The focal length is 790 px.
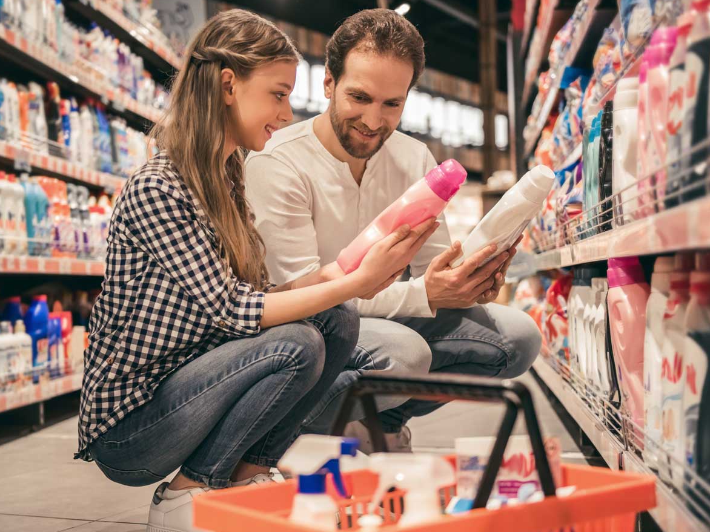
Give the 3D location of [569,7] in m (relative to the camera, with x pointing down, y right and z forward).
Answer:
(-1.06, 0.88, 3.28)

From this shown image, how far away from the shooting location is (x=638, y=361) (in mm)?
1457

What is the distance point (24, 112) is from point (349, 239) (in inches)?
76.4

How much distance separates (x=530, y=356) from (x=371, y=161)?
0.67 meters

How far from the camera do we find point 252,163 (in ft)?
6.64

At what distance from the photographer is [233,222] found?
5.19 ft

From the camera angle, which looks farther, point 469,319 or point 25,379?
point 25,379

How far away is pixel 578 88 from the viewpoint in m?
2.74

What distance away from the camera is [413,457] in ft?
2.78

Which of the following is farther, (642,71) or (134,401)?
(134,401)

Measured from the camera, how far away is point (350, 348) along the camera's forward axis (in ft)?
5.47

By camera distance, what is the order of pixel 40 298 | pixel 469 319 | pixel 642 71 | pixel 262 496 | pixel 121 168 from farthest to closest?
pixel 121 168 → pixel 40 298 → pixel 469 319 → pixel 642 71 → pixel 262 496

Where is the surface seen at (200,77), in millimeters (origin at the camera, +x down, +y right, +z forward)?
(-396, -324, 1639)

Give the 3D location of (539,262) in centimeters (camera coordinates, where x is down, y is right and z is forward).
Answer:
(-1, 66, 286)

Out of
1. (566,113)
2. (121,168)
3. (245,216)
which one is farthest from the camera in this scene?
(121,168)

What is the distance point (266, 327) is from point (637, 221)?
699 mm

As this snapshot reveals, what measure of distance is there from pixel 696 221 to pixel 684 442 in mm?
374

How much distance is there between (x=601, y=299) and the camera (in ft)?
6.04

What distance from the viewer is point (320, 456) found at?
86 centimetres

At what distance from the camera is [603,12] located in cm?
241

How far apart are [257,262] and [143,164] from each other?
0.32 m

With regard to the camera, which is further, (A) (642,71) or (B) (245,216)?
(B) (245,216)

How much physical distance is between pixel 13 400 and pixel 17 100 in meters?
1.25
